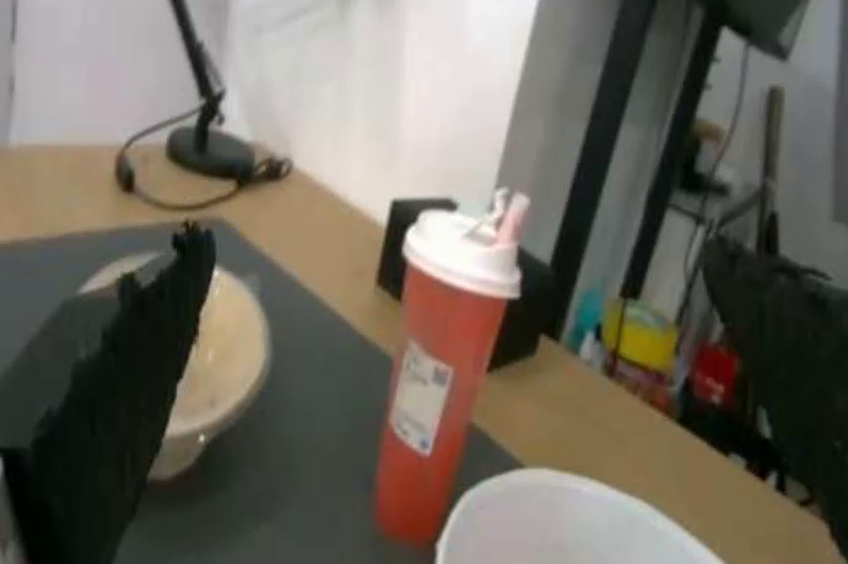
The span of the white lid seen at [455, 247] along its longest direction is 8cm.
